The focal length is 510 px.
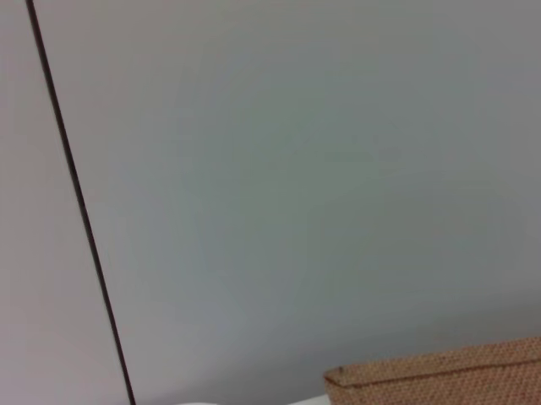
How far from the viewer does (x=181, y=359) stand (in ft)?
1.032

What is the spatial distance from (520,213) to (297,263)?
0.145 meters

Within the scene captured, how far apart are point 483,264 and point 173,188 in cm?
20.3

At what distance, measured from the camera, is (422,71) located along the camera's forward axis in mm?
287

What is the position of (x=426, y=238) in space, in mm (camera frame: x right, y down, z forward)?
(100, 21, 320)

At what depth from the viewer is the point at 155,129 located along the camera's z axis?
0.274 meters

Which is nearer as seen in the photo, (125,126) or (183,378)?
(125,126)

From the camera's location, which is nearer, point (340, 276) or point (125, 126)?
point (125, 126)

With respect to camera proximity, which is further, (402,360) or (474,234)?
(474,234)

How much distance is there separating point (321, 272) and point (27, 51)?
19.9 centimetres

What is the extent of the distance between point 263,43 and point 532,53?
6.14 inches

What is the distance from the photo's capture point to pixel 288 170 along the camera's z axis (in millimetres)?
290

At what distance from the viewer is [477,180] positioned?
0.314 m

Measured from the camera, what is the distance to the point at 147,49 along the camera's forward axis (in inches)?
10.33

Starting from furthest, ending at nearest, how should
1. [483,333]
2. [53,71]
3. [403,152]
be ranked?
[483,333], [403,152], [53,71]

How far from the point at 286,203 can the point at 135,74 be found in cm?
10.7

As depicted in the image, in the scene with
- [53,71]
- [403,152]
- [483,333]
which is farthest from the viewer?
[483,333]

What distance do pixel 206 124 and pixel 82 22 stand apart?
77mm

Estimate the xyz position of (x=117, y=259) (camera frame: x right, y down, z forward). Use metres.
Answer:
(-0.083, 0.031, 0.290)

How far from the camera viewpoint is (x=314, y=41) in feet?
0.895

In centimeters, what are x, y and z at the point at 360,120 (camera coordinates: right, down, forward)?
(5.4, -4.8, 28.9)

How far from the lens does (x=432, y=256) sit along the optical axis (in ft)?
1.065

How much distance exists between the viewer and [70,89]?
262 millimetres
